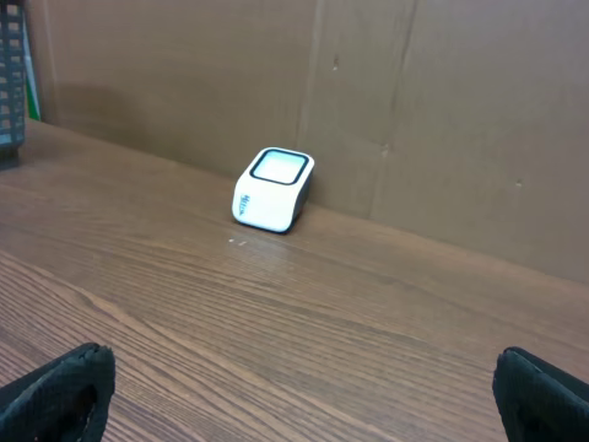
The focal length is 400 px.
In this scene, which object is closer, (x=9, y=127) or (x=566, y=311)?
(x=566, y=311)

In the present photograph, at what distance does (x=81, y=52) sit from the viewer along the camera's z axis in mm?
827

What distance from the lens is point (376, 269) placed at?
0.51 meters

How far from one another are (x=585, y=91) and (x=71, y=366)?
588 millimetres

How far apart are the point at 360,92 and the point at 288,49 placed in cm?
13.4

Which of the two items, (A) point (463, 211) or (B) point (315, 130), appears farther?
(B) point (315, 130)

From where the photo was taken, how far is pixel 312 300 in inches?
16.99

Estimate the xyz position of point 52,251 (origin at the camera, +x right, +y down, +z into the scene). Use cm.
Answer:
(-27.5, 3.4, 45.7)

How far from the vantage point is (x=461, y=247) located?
598 millimetres

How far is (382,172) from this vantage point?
619mm

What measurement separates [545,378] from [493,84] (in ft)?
1.73

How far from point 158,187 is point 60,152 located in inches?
9.84

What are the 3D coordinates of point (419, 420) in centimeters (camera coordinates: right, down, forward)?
(9.7, 15.6, 30.6)

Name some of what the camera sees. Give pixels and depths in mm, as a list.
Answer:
- scanner [273,190]: 546 mm
- brown cardboard wall [470,100]: 529 mm

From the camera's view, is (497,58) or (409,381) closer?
(409,381)

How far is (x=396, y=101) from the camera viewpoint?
573mm

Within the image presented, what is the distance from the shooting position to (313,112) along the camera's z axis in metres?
0.64

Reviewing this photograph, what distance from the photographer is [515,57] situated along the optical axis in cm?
49.1
